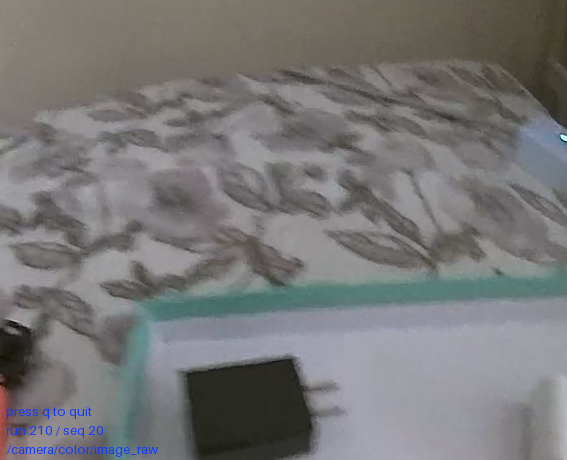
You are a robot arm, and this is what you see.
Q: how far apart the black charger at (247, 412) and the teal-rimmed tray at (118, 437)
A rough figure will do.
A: About 55 millimetres
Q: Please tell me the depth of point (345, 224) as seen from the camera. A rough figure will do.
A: About 315 millimetres
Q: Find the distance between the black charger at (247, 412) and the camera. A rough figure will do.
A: About 188 millimetres
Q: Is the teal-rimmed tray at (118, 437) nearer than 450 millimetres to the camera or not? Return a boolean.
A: True
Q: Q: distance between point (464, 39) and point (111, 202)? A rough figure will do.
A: About 435 millimetres
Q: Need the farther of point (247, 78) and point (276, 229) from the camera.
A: Point (247, 78)
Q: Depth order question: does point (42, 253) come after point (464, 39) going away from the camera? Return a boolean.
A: False
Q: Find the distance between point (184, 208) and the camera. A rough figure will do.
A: About 331 millimetres
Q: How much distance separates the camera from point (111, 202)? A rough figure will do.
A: About 335 millimetres
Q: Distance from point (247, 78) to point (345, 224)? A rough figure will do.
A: About 229 millimetres
